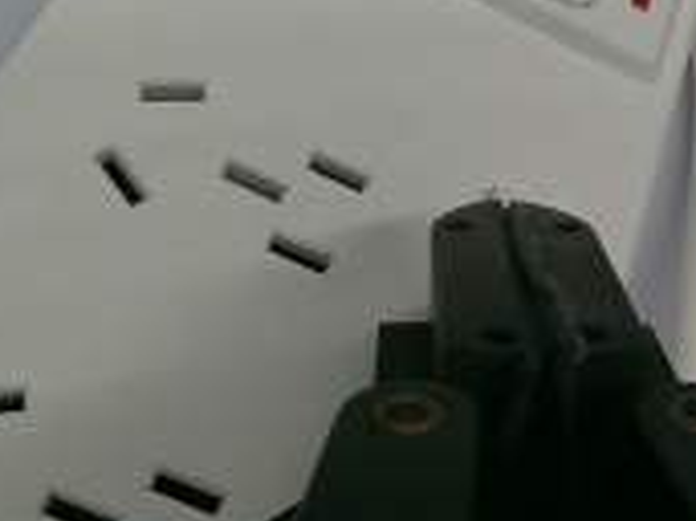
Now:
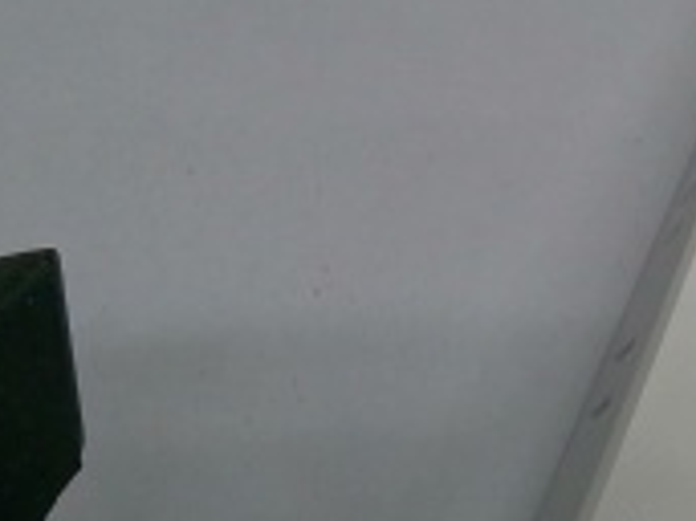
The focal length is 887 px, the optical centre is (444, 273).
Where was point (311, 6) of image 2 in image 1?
out of view
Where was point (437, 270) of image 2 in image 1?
out of view
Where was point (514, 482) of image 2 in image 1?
out of view
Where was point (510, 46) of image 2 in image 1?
out of view
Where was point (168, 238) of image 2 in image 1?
out of view
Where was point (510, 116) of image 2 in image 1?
out of view
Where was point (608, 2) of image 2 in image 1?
out of view
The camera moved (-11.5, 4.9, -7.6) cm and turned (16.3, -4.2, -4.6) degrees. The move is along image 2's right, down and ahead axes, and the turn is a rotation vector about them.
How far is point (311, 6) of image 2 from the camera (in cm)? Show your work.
Match in image 1: out of view, so can't triangulate
Depth ≈ 19.9 cm
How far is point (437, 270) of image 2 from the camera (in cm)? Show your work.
Match in image 1: out of view, so can't triangulate
Depth ≈ 16.6 cm
